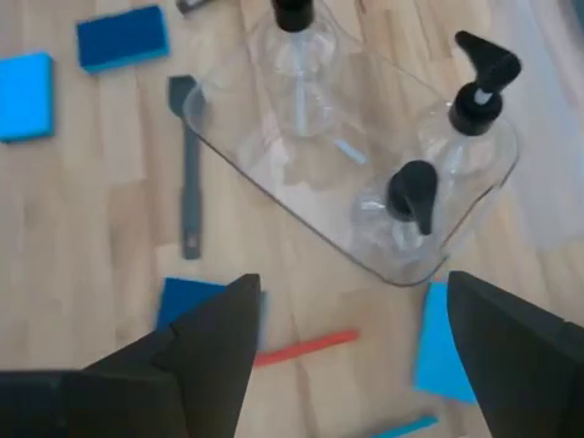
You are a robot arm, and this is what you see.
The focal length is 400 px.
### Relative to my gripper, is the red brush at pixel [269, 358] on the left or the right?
left

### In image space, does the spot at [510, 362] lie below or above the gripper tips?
Below

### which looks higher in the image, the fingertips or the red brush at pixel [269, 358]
The fingertips

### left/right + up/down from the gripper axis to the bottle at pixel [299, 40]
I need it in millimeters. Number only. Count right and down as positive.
[-26, -80]

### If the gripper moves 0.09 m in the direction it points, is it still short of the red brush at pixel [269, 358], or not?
Yes

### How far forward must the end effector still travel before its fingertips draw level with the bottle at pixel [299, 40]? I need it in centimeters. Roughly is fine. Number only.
23

